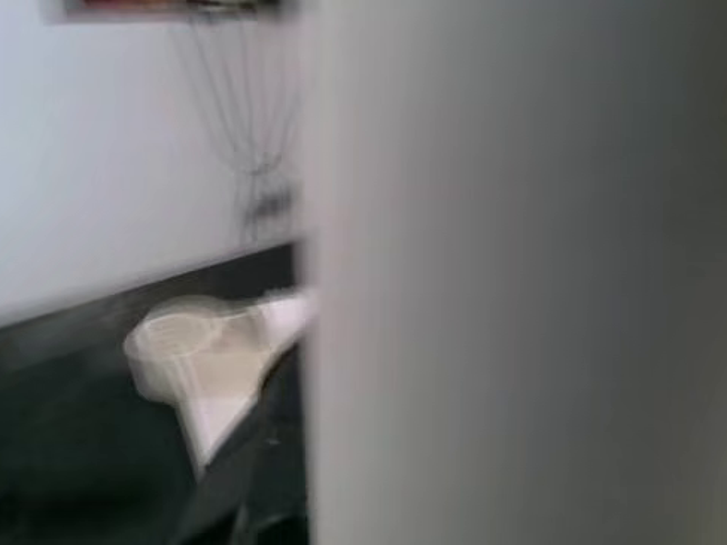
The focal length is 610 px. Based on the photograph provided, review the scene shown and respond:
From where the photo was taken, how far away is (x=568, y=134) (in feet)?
0.17

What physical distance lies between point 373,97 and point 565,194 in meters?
0.02

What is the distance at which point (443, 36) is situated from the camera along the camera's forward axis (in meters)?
0.05

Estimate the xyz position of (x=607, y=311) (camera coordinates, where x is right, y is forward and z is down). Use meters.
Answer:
(0.023, 0.055, 0.004)

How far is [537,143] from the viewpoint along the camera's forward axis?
0.05m

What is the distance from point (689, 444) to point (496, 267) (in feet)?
0.08

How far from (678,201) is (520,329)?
19 mm

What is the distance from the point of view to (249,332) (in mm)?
436

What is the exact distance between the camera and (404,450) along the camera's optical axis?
6.5 cm

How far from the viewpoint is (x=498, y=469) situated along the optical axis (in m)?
0.06

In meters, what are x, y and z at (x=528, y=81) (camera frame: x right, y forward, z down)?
(0.014, 0.051, -0.017)

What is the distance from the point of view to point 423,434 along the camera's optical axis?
6.3 centimetres

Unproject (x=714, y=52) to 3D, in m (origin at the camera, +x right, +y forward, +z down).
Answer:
(0.029, 0.047, -0.018)

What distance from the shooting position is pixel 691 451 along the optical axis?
0.06 metres

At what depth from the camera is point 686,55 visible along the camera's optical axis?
48 mm

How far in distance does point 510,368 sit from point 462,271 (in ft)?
0.04
